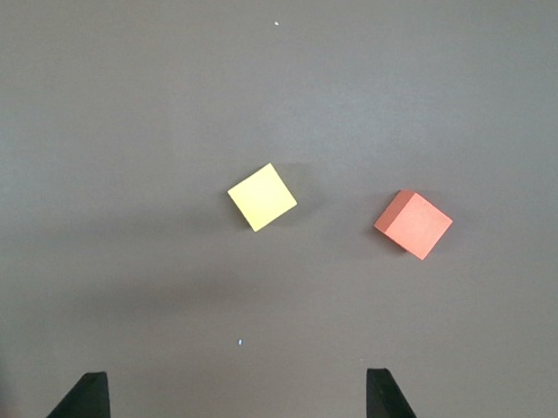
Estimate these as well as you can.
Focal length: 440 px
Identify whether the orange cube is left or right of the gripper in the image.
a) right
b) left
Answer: a) right
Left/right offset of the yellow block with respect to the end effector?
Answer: Right: 0.3 in
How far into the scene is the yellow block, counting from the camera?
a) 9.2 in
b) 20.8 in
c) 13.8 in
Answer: b) 20.8 in
